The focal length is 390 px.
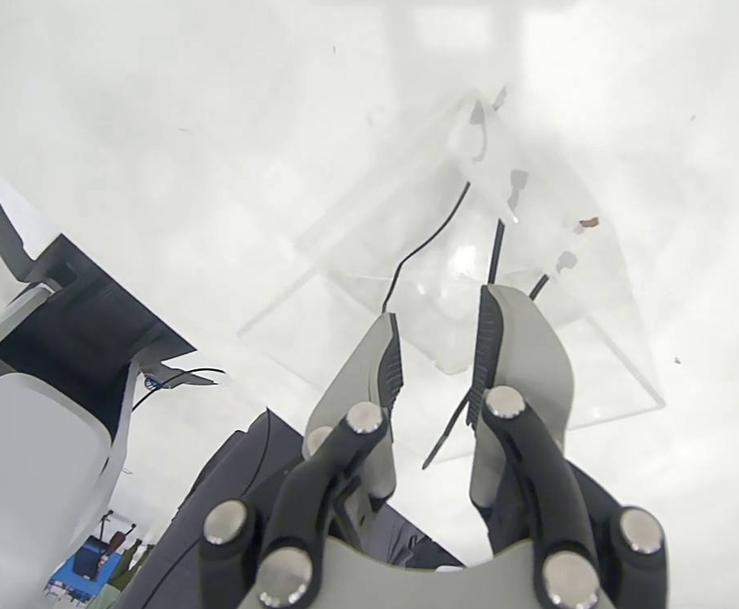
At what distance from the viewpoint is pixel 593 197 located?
107 millimetres

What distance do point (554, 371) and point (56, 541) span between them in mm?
521

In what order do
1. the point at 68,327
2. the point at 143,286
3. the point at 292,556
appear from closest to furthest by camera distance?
the point at 292,556, the point at 143,286, the point at 68,327

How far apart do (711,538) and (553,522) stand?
28.9cm

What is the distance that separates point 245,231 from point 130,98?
0.055 m

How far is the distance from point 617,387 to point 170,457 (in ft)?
9.866

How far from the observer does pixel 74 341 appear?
0.711m

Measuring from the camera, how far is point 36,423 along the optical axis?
0.421 m

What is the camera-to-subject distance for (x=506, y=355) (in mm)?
95

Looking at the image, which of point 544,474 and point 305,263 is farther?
point 305,263

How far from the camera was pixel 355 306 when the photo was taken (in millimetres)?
168

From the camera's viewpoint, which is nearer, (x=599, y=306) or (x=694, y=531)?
(x=599, y=306)

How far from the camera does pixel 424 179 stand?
120 millimetres

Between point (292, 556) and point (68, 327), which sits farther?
point (68, 327)

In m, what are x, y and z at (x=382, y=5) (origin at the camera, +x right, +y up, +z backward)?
(0.004, 0.072, -0.093)

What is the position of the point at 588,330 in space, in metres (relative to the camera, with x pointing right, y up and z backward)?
(0.086, -0.010, -0.140)

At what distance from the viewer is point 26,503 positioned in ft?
1.258

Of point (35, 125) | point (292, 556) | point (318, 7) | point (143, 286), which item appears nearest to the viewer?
point (292, 556)

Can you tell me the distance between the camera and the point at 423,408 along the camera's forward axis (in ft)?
0.682

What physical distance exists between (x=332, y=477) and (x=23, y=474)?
475mm

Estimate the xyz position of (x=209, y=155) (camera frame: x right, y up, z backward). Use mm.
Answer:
(-52, 51, -138)

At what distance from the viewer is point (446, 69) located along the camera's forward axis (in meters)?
0.098
